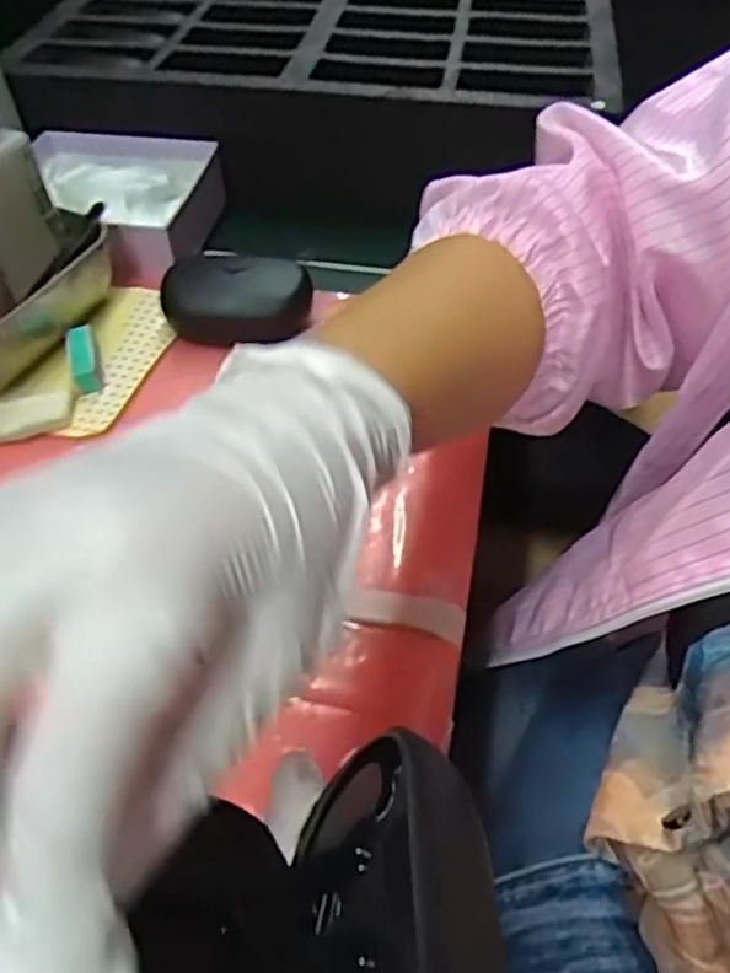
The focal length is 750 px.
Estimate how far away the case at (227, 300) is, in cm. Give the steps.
Opposite edges: (160, 300), (311, 303)
True span ≈ 8.6 cm
Apparent span = √((311 - 160)² + (303 - 300)²) = 151 px
Distance from the camera = focal length × true span / apparent span = 750 × 8.6 / 151 = 42.7 cm
